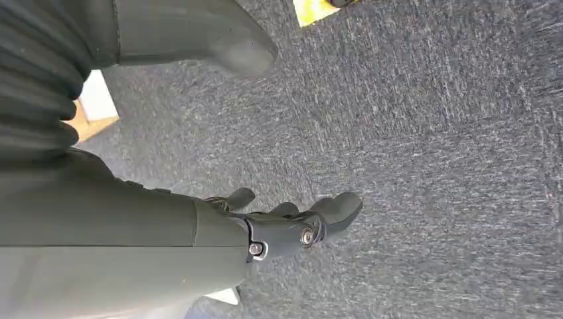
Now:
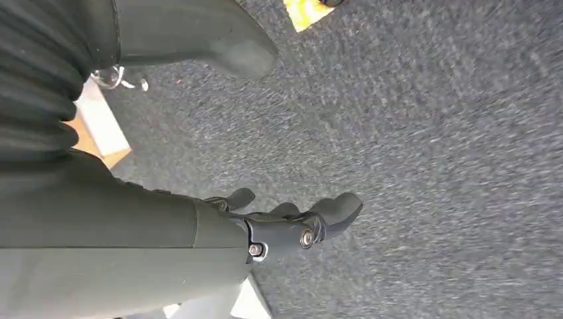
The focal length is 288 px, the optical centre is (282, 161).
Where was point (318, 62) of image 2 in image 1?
[316, 60]
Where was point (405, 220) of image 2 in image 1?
[379, 226]
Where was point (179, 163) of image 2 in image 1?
[166, 139]
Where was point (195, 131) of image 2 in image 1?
[186, 110]
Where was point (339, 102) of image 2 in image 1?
[332, 103]
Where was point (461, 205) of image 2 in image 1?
[432, 219]
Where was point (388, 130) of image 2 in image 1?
[374, 138]
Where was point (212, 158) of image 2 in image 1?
[200, 139]
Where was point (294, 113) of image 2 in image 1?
[286, 107]
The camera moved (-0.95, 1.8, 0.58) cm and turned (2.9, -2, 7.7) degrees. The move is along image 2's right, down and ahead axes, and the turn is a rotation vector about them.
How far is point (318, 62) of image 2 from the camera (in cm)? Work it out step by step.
Same point in image 1: (316, 60)
Lens distortion: small
With the camera's turn undone = (316, 60) rotated by (-2.9, 2, -7.7) degrees = (313, 71)
Parallax in y = 71 - 62 = 9 px, too small to triangulate
Depth by eye ≈ 61.6 cm
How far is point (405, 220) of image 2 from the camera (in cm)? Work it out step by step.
Same point in image 1: (379, 226)
Lens distortion: small
With the camera's turn undone = (379, 226) rotated by (-2.9, 2, -7.7) degrees = (401, 228)
Parallax in y = 228 - 220 = 8 px, too small to triangulate
Depth by eye ≈ 62.3 cm
